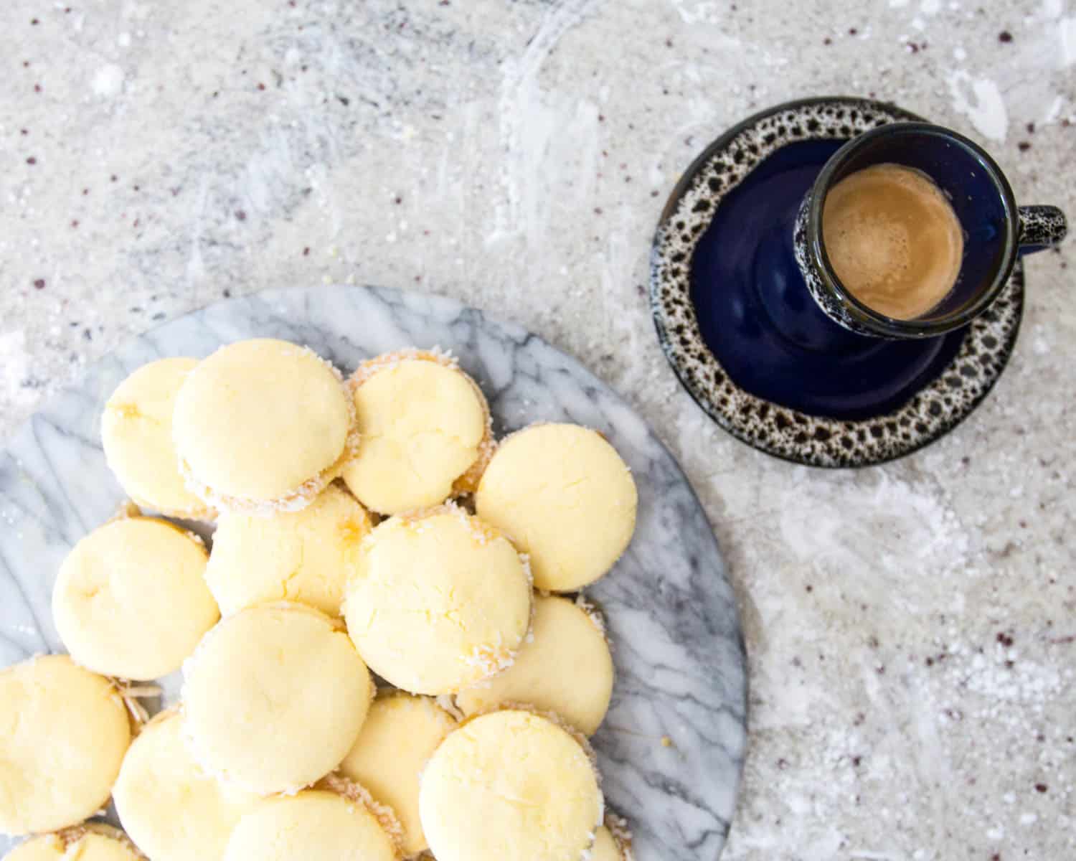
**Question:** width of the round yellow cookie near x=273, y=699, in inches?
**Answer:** Approximately 2.4 inches

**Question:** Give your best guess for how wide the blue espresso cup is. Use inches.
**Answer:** Approximately 3.2 inches

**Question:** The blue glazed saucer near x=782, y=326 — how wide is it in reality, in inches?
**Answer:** Approximately 4.9 inches

